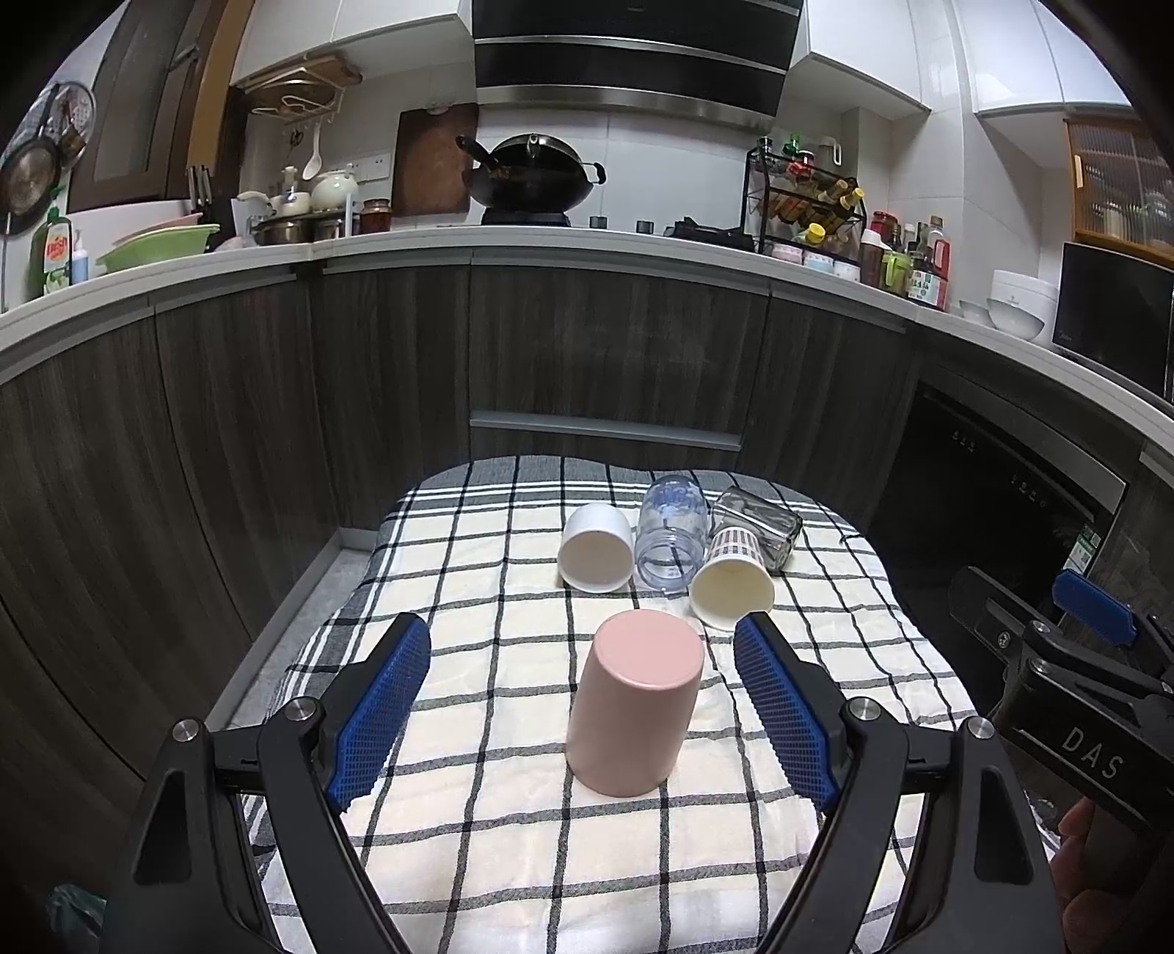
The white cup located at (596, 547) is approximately 6.4 centimetres in width.
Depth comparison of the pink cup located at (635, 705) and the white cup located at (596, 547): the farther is the white cup.
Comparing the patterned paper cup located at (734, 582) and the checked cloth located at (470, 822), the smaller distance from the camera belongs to the checked cloth.
